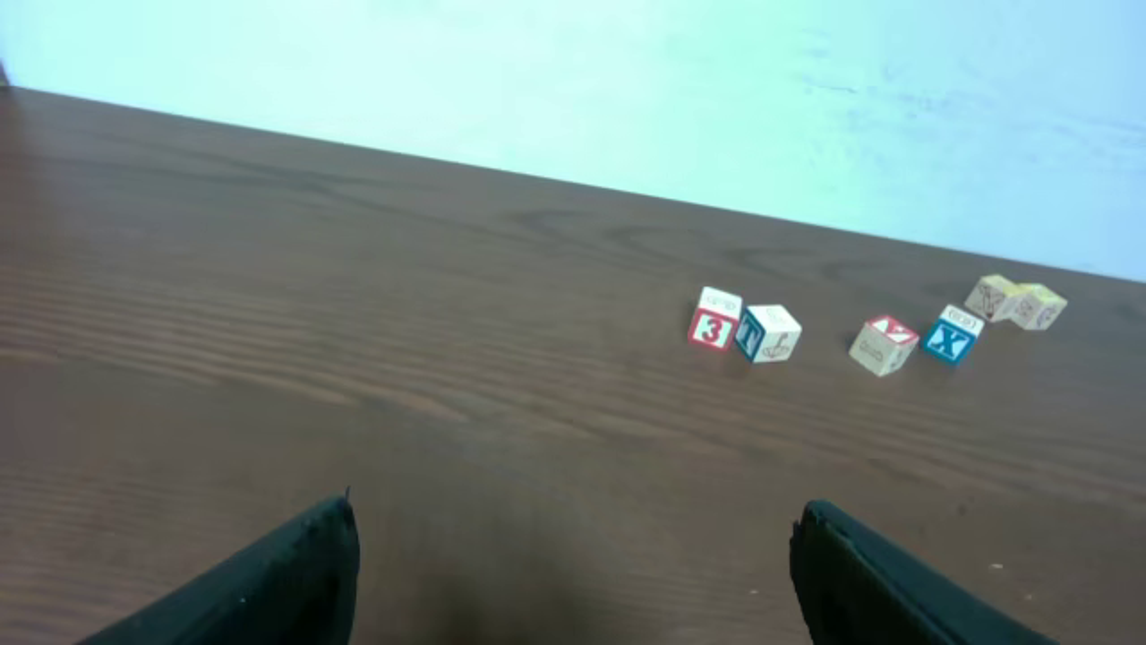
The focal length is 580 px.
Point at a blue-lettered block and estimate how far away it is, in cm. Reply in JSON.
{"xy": [949, 341], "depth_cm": 44.6}
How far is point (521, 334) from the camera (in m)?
0.396
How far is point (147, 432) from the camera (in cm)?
28.6
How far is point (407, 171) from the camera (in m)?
0.564
